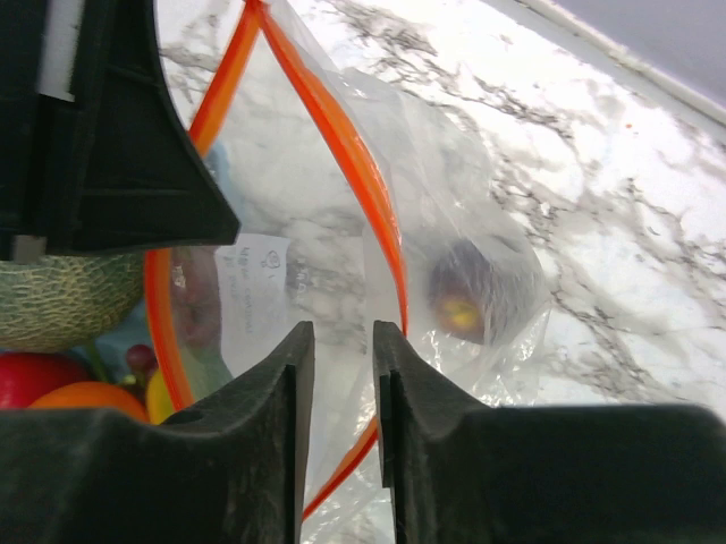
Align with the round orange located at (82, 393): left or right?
Left
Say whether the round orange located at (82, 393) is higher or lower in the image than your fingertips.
Lower
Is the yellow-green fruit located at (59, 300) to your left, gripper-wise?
Yes
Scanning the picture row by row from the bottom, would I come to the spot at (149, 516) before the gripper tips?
Yes
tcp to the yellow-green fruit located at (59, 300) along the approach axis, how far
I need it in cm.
Around 7.4 centimetres
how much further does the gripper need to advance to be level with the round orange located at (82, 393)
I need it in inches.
Around 1.2 inches
